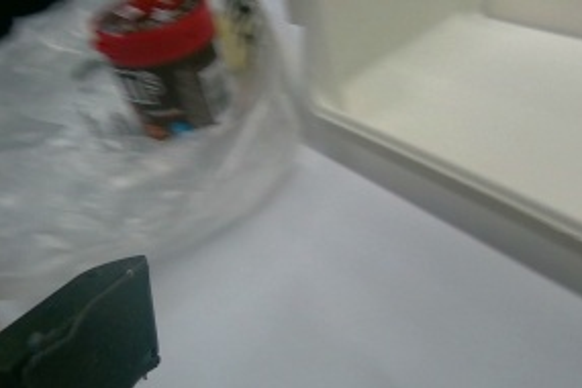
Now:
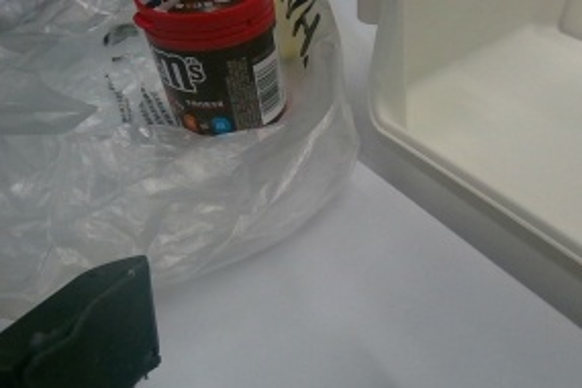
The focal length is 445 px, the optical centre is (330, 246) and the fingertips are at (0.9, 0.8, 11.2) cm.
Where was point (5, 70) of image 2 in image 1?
out of view
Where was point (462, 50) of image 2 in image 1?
[395, 41]
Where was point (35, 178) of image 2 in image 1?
[16, 188]
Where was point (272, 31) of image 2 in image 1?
[213, 42]
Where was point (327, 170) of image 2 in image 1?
[270, 150]
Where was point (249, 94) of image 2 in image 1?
[198, 98]
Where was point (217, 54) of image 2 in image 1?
[167, 66]
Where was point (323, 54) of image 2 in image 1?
[261, 55]
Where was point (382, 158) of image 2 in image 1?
[324, 138]
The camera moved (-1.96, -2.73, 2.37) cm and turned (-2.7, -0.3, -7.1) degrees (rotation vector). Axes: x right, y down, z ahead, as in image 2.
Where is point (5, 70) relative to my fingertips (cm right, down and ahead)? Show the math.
Match in image 1: out of view, so can't triangulate
Estimated depth ~ 21.5 cm
Right of the camera ~ -15.9 cm
Down from the camera ~ -8.6 cm
From the fingertips = (right, down, depth) - fingertips = (-15.9, -8.6, 21.5) - (0.9, 0.8, 11.2) = (-16.8, -9.4, 10.3) cm
Is that point where the fingertips would close? no
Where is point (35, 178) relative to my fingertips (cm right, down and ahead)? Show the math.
Match in image 1: (16, 188)
Lens distortion: small
Corrected for the turn = (16, 188) rotated by (2.7, 0.3, 7.1) degrees = (27, 128)
Disparity in y = 128 - 178 = -50 px
Pixels from centre = 128 - 246 = -118 px
Depth = (focal length * move down - pixels from centre * move ahead) / disparity = (445 * (-2.73) - (-118) * 2.37) / (-50) = (-1214.85 - (-279.66)) / (-50) = -935.19 / (-50) = 18.7 cm
Right of the camera ~ -12.6 cm
Down from the camera ~ -2.8 cm
From the fingertips = (right, down, depth) - fingertips = (-12.6, -2.8, 18.7) - (0.9, 0.8, 11.2) = (-13.5, -3.6, 7.5) cm
Is that point where the fingertips would close? no
